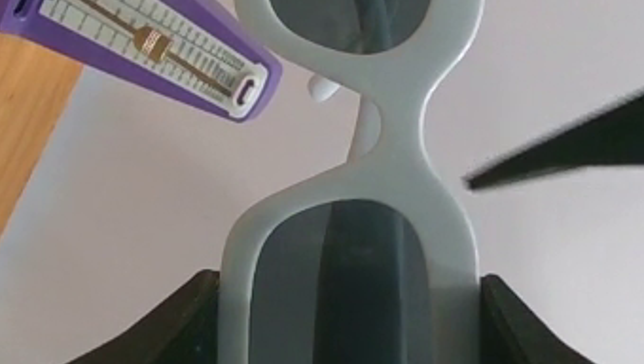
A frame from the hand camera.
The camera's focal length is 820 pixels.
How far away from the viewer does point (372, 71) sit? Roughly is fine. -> I'd estimate 14 cm.
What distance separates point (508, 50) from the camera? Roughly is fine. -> Roughly 69 cm.
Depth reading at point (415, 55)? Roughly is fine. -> I'd say 14 cm.
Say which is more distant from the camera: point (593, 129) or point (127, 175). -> Point (127, 175) is further away.
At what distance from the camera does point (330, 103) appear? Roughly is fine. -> Point (330, 103) sits about 73 cm away.
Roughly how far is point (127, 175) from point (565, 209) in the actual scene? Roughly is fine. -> Roughly 40 cm.
